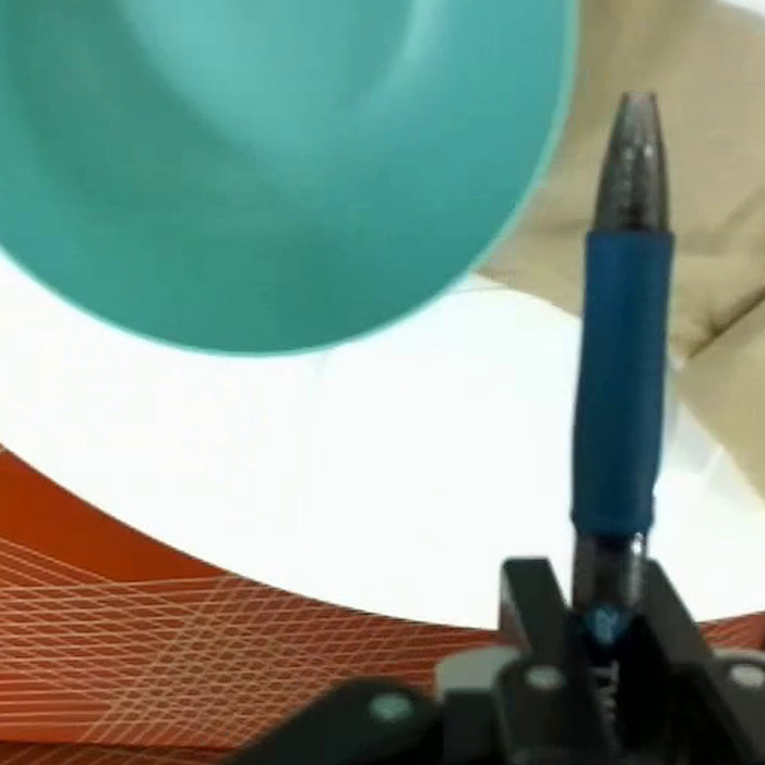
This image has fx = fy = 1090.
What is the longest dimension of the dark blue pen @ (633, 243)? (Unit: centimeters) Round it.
It measures roughly 7 centimeters.
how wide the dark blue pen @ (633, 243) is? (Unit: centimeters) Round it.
My estimate is 1 centimeter.
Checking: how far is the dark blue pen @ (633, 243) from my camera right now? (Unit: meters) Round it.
Around 0.14 meters.
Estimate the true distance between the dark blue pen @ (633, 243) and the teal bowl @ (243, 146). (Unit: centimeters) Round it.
That's roughly 24 centimeters.
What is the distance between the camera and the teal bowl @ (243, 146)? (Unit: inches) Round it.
Maybe 14 inches.
